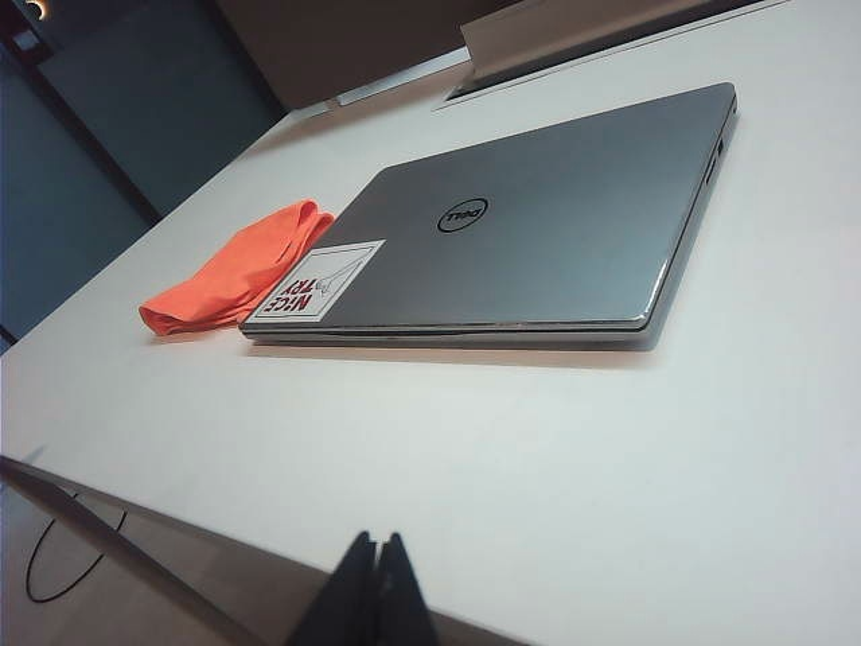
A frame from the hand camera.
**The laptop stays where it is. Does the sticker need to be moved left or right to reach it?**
Right

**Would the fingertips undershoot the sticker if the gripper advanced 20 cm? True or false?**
True

